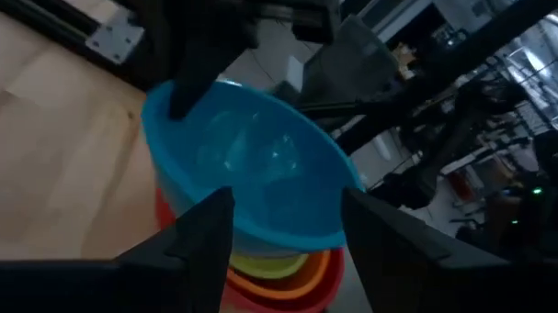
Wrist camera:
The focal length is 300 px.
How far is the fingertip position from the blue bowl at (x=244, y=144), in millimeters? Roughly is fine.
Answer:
The gap is 129 millimeters.
